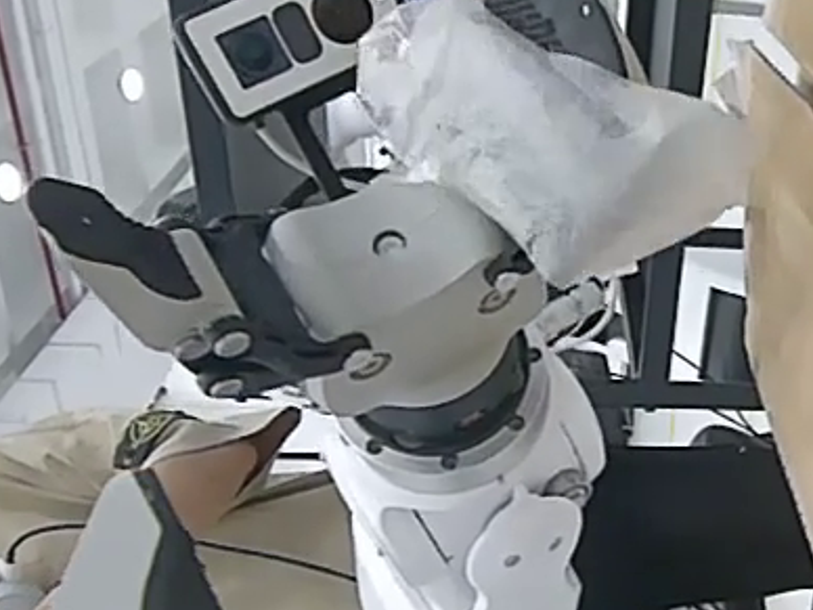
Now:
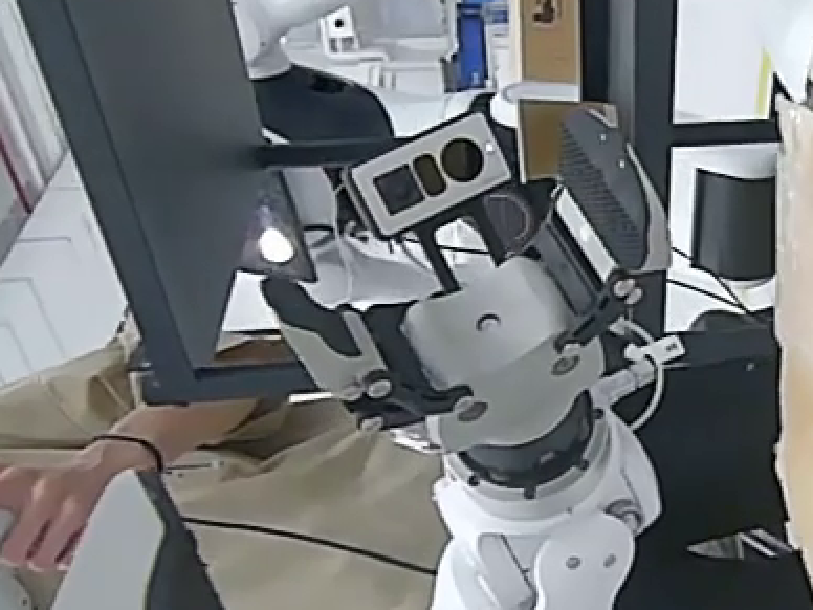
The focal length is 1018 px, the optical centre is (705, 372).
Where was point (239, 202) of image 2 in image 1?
hidden
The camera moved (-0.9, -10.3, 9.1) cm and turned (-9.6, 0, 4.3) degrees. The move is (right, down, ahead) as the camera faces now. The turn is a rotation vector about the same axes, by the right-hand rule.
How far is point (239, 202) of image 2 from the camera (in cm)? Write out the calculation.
Match in image 1: hidden, so can't triangulate
Estimated depth ≈ 76.9 cm
